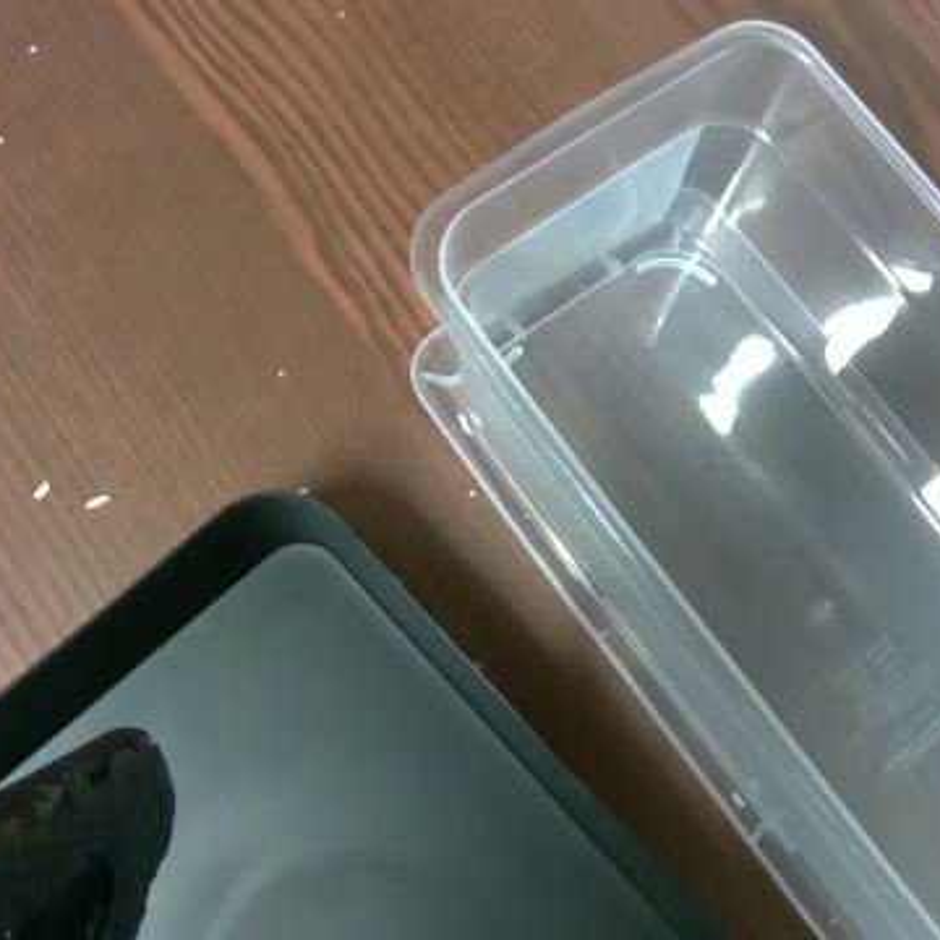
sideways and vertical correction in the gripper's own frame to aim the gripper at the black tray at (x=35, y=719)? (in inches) left 6.2, down 4.1
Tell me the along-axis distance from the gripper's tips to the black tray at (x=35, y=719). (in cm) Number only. 12.2
